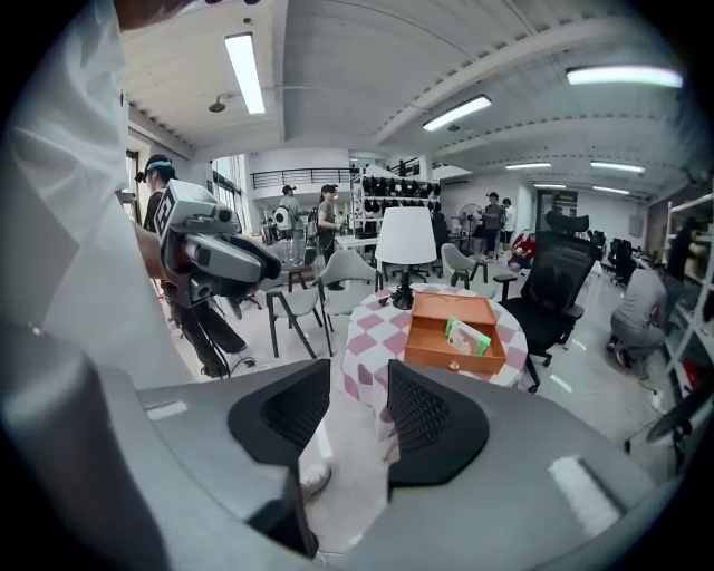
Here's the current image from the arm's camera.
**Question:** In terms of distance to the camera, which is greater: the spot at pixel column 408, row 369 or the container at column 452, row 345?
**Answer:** The container at column 452, row 345 sits farther back.

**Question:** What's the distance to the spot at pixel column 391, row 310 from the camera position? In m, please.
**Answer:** Approximately 0.616 m.

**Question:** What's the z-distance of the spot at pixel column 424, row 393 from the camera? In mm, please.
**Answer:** 67 mm.

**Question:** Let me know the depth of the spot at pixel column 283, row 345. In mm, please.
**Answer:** Estimated at 1462 mm.

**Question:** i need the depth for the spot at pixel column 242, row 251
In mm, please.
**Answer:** Depth: 156 mm.

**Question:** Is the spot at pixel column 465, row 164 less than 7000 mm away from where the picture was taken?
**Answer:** Yes.

